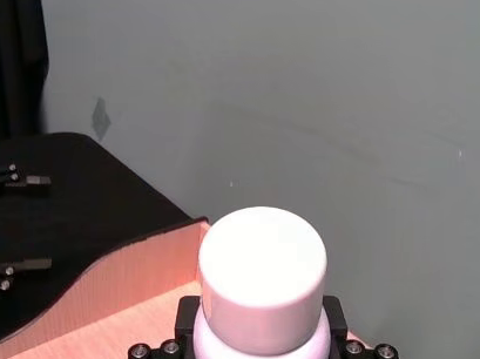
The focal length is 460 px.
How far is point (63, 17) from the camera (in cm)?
80.2
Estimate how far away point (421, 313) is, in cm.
38.3
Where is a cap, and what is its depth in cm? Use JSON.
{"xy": [262, 256], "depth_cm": 12.2}
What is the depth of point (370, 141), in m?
0.387
